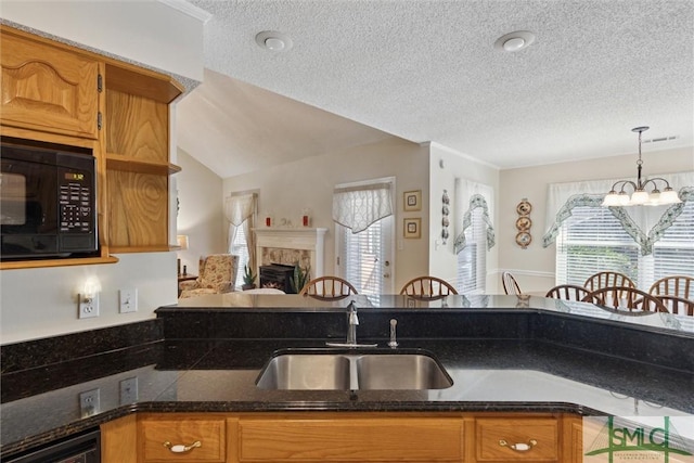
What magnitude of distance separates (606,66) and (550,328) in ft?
5.42

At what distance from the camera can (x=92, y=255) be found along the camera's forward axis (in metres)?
1.32

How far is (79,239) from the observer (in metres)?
1.22

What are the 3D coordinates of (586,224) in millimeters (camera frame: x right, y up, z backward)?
(3167, 86, -4480)

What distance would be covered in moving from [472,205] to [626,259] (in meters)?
1.92

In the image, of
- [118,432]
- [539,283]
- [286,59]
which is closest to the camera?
[118,432]

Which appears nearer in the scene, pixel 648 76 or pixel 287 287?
pixel 648 76

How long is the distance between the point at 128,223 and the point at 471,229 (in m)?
4.17

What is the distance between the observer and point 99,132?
4.31 feet

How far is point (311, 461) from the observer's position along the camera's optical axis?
3.64 ft

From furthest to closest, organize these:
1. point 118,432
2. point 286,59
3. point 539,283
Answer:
point 539,283 → point 286,59 → point 118,432

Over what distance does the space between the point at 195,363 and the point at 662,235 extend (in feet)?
16.1

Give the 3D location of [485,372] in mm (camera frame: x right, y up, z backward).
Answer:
(555, -566, -1358)

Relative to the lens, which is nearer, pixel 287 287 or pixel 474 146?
pixel 474 146

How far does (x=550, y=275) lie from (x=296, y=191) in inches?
158

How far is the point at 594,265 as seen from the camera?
4398 mm

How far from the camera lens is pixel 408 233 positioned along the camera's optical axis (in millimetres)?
4078

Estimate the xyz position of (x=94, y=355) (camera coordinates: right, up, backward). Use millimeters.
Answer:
(-1104, -541, -1480)

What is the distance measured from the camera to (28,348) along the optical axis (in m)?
1.32

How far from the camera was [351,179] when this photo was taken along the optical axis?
15.4 feet

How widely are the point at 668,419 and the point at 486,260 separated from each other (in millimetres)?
4191

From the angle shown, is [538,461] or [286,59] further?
[286,59]

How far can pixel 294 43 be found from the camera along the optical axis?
1.90 meters
